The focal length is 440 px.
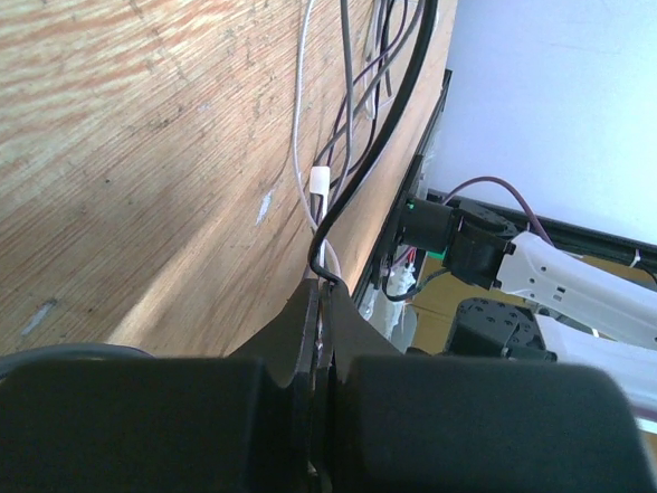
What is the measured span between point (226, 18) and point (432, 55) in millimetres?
436

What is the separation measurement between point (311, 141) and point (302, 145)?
10mm

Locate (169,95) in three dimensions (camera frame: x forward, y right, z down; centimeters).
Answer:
(11.3, -4.2, -3.9)

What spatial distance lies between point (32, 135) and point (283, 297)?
176 mm

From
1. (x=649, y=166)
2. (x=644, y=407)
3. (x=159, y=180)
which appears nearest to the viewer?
(x=159, y=180)

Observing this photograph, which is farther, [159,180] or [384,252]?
[384,252]

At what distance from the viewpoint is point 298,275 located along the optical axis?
264 millimetres

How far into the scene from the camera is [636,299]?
43.0 centimetres

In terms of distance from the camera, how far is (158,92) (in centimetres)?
10.8

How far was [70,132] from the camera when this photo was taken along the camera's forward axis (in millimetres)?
88

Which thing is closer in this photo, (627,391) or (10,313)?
(10,313)

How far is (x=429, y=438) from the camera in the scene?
3.1 centimetres

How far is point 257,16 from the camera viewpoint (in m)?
0.141

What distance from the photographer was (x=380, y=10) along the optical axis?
254 millimetres

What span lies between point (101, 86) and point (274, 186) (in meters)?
0.105

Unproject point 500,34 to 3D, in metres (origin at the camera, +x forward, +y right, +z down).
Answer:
(0.661, 0.261, -0.323)

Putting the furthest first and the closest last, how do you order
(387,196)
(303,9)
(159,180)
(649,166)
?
(649,166) > (387,196) > (303,9) > (159,180)

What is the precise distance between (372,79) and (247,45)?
14.6 centimetres

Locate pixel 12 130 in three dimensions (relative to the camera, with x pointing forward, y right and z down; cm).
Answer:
(7.7, -5.7, -2.1)

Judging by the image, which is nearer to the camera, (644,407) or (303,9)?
(303,9)

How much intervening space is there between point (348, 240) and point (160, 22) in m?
0.274

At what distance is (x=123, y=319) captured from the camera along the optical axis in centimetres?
12.0

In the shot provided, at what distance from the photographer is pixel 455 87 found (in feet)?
2.478
